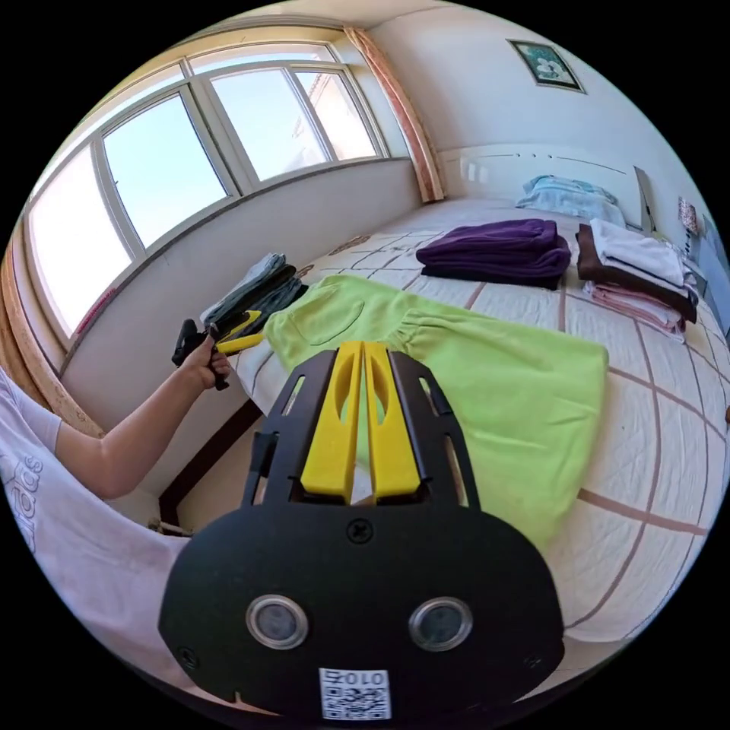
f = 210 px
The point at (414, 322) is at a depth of 321 mm.
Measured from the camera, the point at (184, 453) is 1029 mm away.
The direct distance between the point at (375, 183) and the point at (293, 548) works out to 1865 mm.
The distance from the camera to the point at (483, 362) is 259 mm.
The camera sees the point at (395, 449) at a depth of 70 mm.
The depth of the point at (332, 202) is 1098 mm.
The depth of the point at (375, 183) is 1219 mm.
